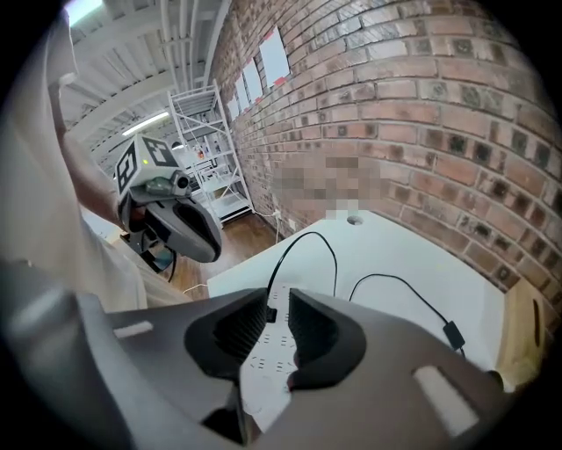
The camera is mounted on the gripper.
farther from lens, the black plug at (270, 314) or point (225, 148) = point (225, 148)
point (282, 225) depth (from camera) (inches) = 54
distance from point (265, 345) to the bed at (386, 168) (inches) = can't see any bed
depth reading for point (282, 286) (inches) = 11
